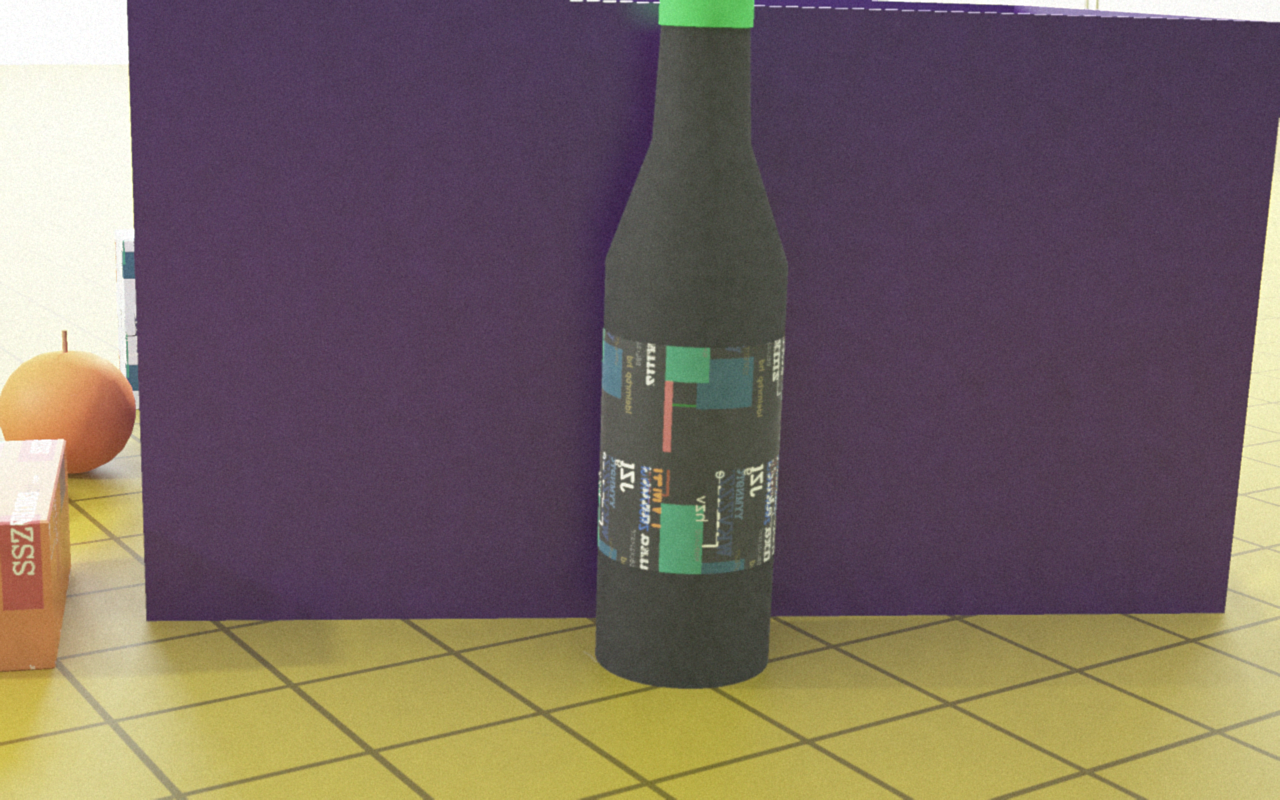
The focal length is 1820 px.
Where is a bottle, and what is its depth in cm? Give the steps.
Location: (692, 377)
Opposite edges: (603, 340), (783, 346)
Size in pixels = √((783 − 603)² + (346 − 340)²) = 180 px
Actual size ≈ 5.8 cm
Depth = focal length × actual size ÷ size in pixels = 1820 × 5.8 ÷ 180 = 58.6 cm
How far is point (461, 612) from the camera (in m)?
0.66
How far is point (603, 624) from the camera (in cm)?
61.3
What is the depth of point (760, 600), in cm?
60.7
